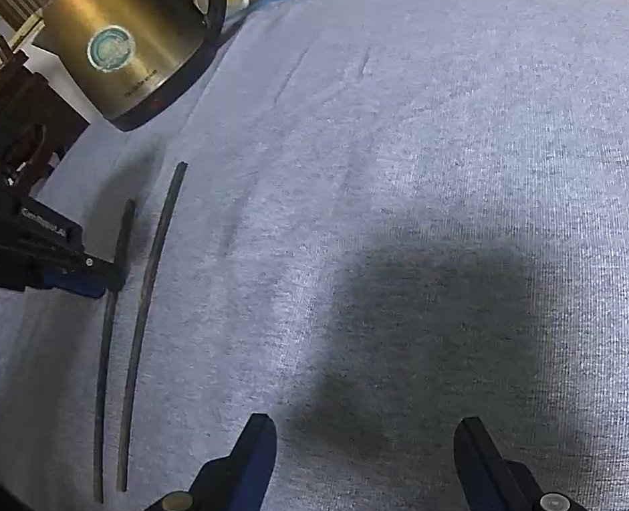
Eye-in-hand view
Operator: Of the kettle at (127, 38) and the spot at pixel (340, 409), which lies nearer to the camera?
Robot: the spot at pixel (340, 409)
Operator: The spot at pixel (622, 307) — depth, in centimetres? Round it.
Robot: 12 centimetres
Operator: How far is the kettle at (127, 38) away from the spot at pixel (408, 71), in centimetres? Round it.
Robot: 29 centimetres
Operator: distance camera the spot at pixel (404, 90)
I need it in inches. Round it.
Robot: 10 inches
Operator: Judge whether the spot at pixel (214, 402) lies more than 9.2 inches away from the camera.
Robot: no
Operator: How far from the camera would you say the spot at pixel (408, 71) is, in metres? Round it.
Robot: 0.25 metres
